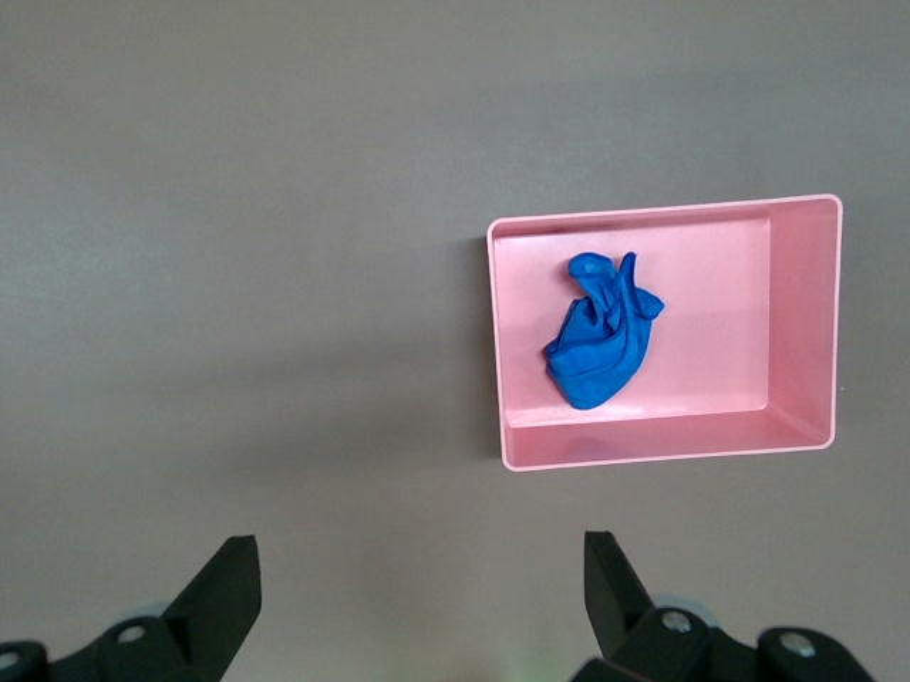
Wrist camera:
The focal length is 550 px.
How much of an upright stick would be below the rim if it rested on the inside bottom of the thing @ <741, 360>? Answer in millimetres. 94 mm
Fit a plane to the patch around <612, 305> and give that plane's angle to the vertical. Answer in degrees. 77 deg
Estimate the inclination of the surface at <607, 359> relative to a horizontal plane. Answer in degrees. 21 deg
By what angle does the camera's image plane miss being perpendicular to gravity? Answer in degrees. 9 deg
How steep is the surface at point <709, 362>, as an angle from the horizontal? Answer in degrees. 1 deg
